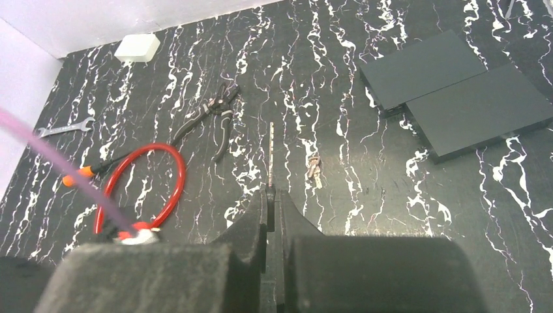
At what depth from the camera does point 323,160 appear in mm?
453

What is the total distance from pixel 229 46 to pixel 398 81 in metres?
0.37

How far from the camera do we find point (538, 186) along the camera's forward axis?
1.172ft

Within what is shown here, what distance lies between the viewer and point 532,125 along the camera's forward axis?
1.211 ft

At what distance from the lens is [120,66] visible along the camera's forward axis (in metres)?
0.71

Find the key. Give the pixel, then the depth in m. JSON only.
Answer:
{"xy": [314, 167], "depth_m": 0.448}

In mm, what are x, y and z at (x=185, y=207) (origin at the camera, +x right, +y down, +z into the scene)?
(-158, 82, 489)

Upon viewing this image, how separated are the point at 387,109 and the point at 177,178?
378mm

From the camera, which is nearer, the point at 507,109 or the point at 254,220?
the point at 254,220

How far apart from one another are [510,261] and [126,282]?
43.7 cm

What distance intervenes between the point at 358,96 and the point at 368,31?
0.15 metres

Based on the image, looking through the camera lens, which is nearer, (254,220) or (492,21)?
(254,220)

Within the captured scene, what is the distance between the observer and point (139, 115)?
0.62m

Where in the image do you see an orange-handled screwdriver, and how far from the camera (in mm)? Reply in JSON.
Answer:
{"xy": [98, 169], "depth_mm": 569}

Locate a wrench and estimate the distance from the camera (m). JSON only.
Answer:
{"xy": [62, 129], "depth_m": 0.667}

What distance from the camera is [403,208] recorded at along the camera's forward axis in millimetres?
391

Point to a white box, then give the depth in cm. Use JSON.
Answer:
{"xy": [137, 47], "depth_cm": 69.5}

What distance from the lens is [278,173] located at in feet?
1.53

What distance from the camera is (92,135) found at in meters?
0.63

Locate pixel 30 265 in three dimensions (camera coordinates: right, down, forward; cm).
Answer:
(-15.6, 6.7, 17.7)

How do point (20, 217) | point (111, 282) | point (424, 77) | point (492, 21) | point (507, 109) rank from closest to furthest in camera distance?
point (111, 282), point (507, 109), point (424, 77), point (492, 21), point (20, 217)
